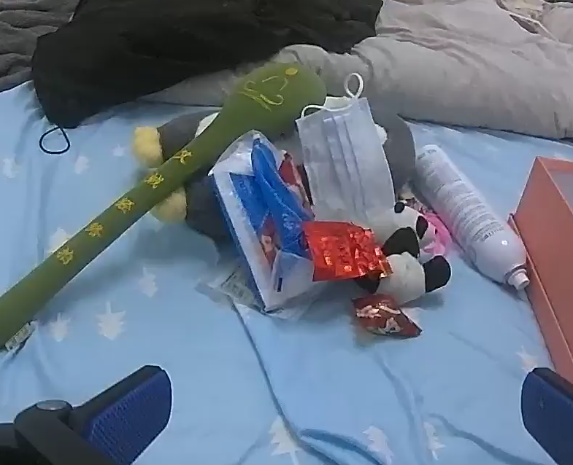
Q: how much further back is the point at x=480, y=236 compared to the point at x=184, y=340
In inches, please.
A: approximately 4.1 inches
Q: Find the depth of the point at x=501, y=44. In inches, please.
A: approximately 39.7 inches
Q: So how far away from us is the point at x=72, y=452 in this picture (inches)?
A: approximately 3.1 inches
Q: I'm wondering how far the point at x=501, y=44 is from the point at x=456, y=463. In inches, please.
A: approximately 35.1 inches
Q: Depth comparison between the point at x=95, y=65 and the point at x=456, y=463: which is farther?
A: the point at x=95, y=65
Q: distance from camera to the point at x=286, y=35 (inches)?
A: approximately 31.3 inches
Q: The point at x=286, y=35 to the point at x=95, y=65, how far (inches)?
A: approximately 11.3 inches
